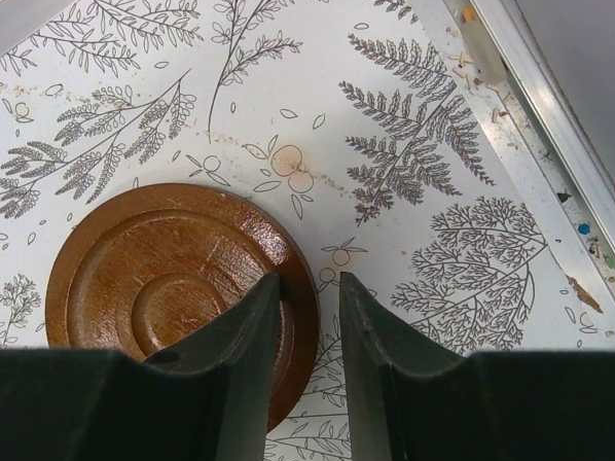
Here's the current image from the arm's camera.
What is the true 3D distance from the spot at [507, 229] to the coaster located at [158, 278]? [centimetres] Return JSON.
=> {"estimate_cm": 13.5}
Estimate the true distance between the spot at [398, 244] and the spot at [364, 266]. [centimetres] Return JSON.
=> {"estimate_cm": 1.6}
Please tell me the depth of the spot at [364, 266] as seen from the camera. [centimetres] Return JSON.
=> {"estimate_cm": 15.9}
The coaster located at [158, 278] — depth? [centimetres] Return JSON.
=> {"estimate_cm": 15.7}
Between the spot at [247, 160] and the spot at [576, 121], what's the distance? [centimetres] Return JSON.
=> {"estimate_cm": 13.1}
